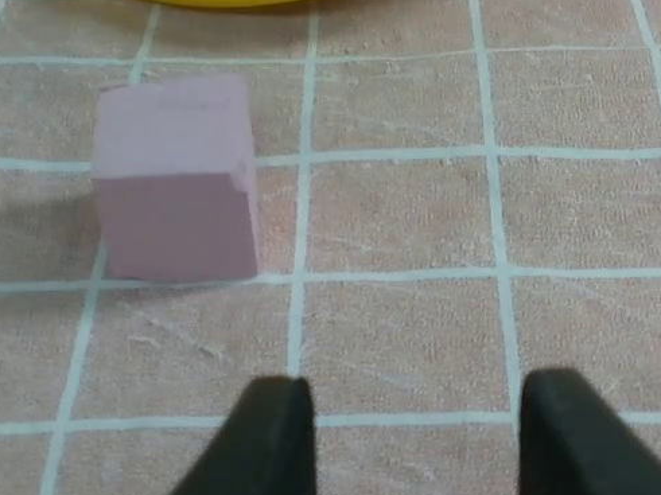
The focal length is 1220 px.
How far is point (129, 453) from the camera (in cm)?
25.2
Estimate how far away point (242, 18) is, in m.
0.36
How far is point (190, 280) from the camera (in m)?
0.28
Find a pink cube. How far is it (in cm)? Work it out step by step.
Position in the image: (172, 135)
Endpoints: (168, 81), (181, 280)
Apparent span = √((181 − 168)² + (280 − 81)²) = 199 px
Physical span ≈ 4.6 cm
Depth = focal length × physical span ÷ apparent span = 1220 × 4.6 ÷ 199 = 28.2 cm
